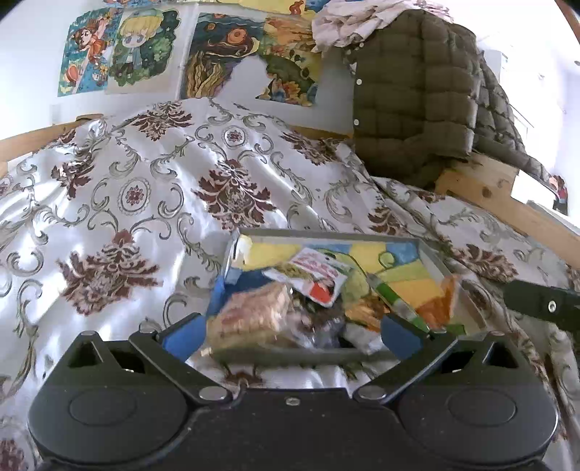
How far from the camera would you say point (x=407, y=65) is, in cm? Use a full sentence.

The distance from the camera to point (x=407, y=65) is 60.5 cm.

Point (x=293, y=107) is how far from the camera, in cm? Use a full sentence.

The z-distance from the camera to point (x=293, y=107) is 97.8 cm.

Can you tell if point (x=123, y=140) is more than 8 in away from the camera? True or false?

true

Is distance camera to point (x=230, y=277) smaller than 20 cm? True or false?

false

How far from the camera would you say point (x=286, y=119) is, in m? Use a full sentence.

Measured from the camera, point (x=286, y=119) is 0.996 m away.

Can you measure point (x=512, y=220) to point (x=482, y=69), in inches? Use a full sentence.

Point (x=512, y=220) and point (x=482, y=69) are 23.6 in apart.

